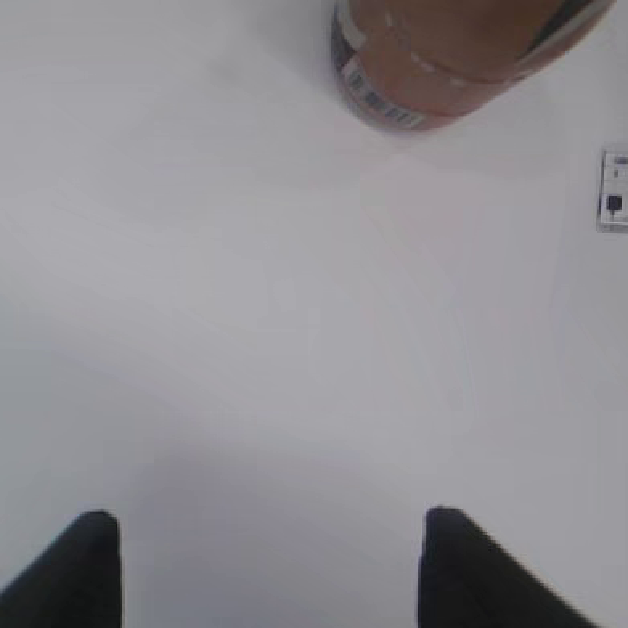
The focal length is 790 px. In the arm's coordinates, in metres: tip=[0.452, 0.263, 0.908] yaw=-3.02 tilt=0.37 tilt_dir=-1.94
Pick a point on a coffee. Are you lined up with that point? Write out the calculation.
Coffee: at (452, 57)
Spot straight below the gripper: (189, 439)
Gap right in the picture ≈ 0.057 m
Gap up in the picture ≈ 0.104 m
Picture right, in the arm's axes = (cos(yaw), sin(yaw)) = (cos(-3.02), sin(-3.02)) = (-0.993, -0.121)
Picture up, in the arm's axes = (-sin(yaw), cos(yaw)) = (0.121, -0.993)
Move = gap right × picture right + gap up × picture up = 0.057 × (-0.993, -0.121) + 0.104 × (0.121, -0.993) = (-0.044, -0.110) m
Target = tip + move = (0.452, 0.263) + (-0.044, -0.110) = (0.408, 0.153) m
Distance to move = √((-0.044)² + (-0.110)²) = 0.118 m
Lined up (within 0.02 m)? 0.118 ≥ 0.02, so no
